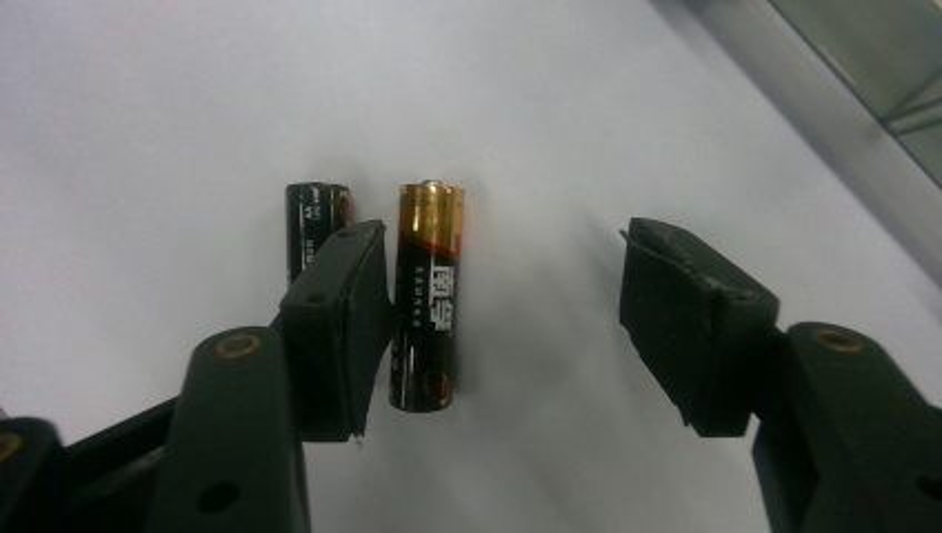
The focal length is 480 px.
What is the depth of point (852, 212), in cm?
10.9
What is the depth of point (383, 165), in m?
0.115
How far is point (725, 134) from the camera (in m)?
0.110
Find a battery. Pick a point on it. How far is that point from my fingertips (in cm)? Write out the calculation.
Where the fingertips would meet: at (508, 294), depth ≈ 11.2 cm
Battery: at (429, 198), depth ≈ 10.2 cm
Ahead = object depth - fingertip depth = 10.2 - 11.2 = -1.0 cm
Right of the fingertips ≈ -1.7 cm
Down from the fingertips ≈ -2.1 cm
Total distance = √(ahead² + right² + down²) = √((-1.0)² + (-1.7)² + (-2.1)²) = 2.9 cm
